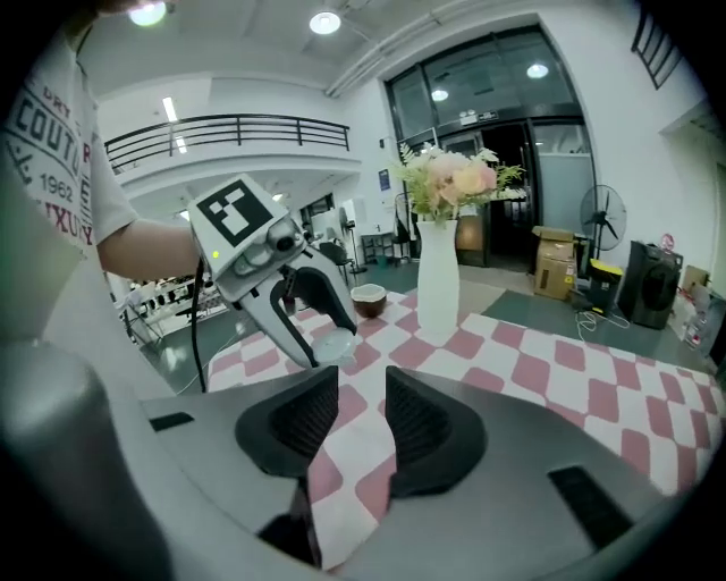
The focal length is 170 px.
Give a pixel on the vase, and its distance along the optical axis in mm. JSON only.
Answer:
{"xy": [439, 288], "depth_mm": 329}

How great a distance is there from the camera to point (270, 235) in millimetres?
147

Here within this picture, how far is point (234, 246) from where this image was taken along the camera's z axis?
0.397 ft

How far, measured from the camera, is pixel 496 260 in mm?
2705

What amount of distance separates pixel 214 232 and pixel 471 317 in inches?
19.50

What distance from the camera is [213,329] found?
84.69 inches

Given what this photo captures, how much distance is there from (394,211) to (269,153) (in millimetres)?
2576

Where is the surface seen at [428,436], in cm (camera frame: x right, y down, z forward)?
(3.0, 7.1, 6.2)

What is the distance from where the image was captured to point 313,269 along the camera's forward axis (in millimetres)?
185

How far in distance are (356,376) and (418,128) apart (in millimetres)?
4099

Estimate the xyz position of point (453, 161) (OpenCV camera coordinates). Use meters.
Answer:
(0.125, -0.175, 0.197)

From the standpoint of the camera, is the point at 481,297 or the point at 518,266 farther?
the point at 518,266

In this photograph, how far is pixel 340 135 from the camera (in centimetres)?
322.3

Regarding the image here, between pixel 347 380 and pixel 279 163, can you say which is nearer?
pixel 347 380

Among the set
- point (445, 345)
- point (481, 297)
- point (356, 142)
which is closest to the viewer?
point (445, 345)

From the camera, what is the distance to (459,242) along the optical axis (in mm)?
2971

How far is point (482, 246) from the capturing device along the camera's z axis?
2672 mm

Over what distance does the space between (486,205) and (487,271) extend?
1117mm
